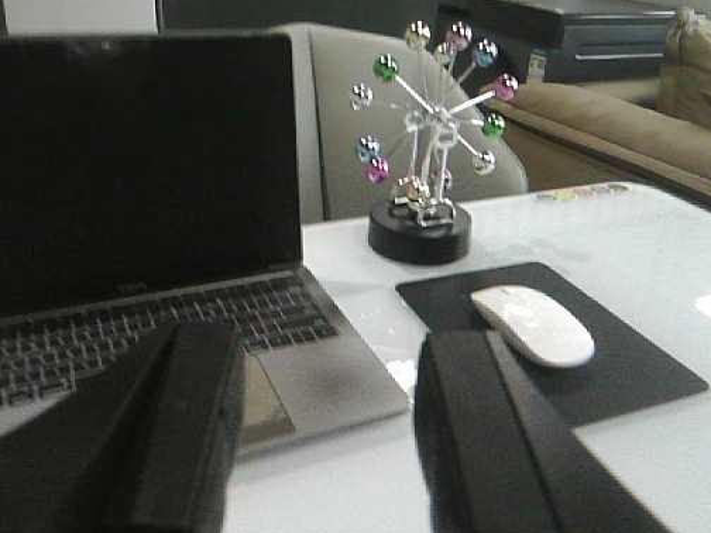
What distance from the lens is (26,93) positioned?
1.653ft

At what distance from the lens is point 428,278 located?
64.9 centimetres

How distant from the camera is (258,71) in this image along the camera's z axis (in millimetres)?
571

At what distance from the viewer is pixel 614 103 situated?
1501mm

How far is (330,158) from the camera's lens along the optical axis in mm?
897

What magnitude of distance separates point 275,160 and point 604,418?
1.079 feet

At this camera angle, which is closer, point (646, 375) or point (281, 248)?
point (646, 375)

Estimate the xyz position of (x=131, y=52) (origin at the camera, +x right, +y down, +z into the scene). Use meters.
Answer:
(-0.174, -0.166, 0.525)

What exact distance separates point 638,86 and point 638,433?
1649mm

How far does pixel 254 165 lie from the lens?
0.593 metres

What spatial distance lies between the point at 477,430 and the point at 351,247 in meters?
0.613

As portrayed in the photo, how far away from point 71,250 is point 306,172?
0.388 meters

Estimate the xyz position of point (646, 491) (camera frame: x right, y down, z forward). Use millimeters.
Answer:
(175, 134, 435)

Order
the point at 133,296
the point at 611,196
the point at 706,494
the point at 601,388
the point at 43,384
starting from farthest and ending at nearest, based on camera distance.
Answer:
the point at 611,196 → the point at 133,296 → the point at 601,388 → the point at 43,384 → the point at 706,494

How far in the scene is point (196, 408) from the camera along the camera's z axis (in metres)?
0.094

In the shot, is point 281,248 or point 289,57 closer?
point 289,57

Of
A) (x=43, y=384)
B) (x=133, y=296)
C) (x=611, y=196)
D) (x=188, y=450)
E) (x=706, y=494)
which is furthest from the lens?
(x=611, y=196)

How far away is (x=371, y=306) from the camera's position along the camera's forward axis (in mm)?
601

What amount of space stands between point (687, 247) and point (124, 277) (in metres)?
0.570

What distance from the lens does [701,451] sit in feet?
1.534

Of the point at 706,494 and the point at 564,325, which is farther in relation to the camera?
the point at 564,325

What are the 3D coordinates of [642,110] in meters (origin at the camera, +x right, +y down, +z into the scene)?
(0.609, -0.332, 1.471)

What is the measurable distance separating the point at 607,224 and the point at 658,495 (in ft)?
1.353
